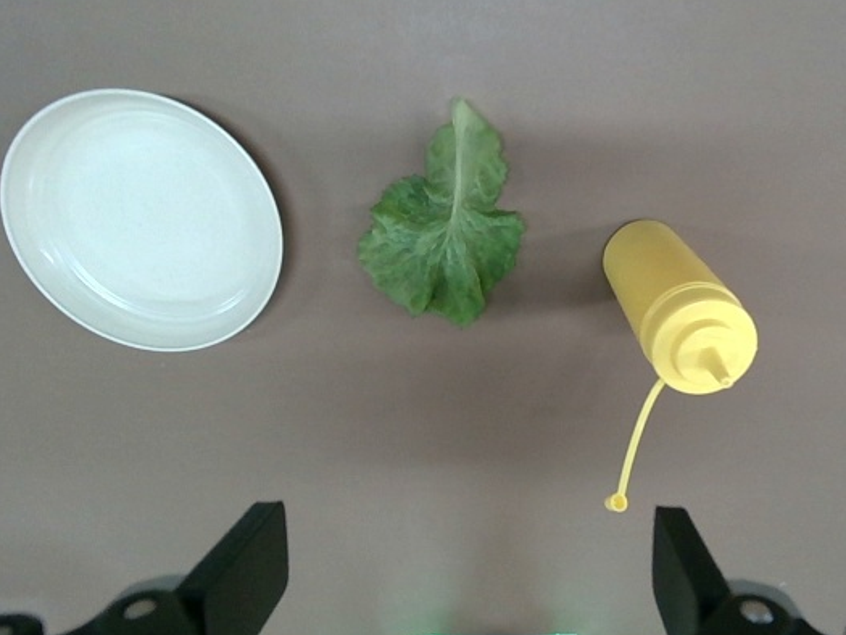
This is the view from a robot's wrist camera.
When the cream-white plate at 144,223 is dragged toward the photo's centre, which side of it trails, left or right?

left

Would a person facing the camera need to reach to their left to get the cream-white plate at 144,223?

no

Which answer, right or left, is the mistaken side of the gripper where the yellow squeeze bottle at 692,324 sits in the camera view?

left

